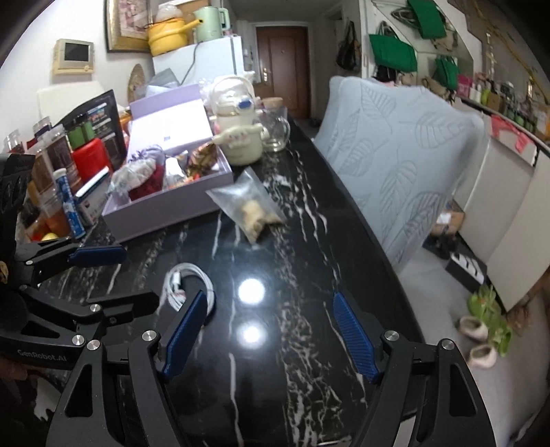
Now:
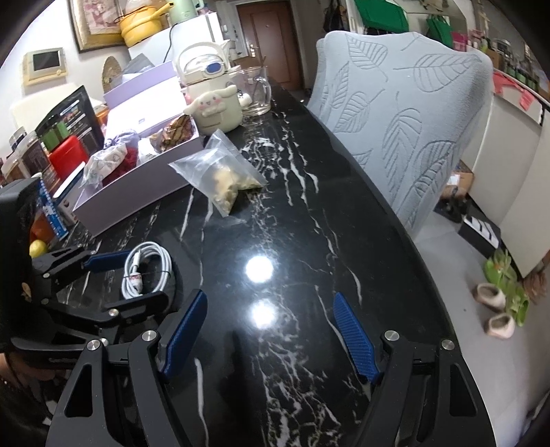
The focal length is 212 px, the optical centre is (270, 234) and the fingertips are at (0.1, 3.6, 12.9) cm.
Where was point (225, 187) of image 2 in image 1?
[253, 219]
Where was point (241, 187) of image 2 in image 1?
[267, 221]
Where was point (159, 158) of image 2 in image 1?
[194, 184]
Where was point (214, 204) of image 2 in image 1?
[243, 232]
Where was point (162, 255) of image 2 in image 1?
[202, 277]
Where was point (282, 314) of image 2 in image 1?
[299, 321]
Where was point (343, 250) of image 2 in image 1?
[344, 278]
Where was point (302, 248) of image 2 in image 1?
[314, 274]
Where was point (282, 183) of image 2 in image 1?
[298, 221]
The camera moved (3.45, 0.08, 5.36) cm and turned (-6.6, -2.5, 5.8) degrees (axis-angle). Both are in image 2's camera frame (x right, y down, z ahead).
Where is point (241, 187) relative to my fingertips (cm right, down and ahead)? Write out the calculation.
Match in image 1: (267, 221)
Lens distortion: small
Corrected for the turn = (267, 221) rotated by (6.6, 2.5, -5.8) degrees = (274, 196)
Shift in x = 274 - 241 = 33 px
Pixels from centre = 274 - 270 = 4 px
Depth = (focal length · move right - pixels from centre · move ahead) / shift = (212 · 3.45 - 4 · 5.36) / 33 = (731.4 - 21.44) / 33 = 709.96 / 33 = 21.5 cm
Right of the camera = (x - centre x) · depth / focal length = (241 - 270) · 21.5 / 212 = -2.9 cm
Down from the camera = (y - centre y) · depth / focal length = (187 - 234) · 21.5 / 212 = -4.8 cm
From the fingertips = (right, down, depth) - fingertips = (-2.9, -4.8, 21.5) - (0.1, 3.6, 12.9) = (-3.0, -8.4, 8.6) cm
Is that point where the fingertips would close? no
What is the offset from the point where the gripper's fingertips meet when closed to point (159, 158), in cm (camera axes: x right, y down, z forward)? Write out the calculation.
Match in image 1: (194, 184)
Lens distortion: too large to triangulate
Estimated depth ≈ 23.0 cm
Right of the camera ≈ -14.1 cm
Down from the camera ≈ -9.6 cm
From the fingertips = (right, down, depth) - fingertips = (-14.1, -9.6, 23.0) - (0.1, 3.6, 12.9) = (-14.2, -13.2, 10.1) cm
Is that point where the fingertips would close? no
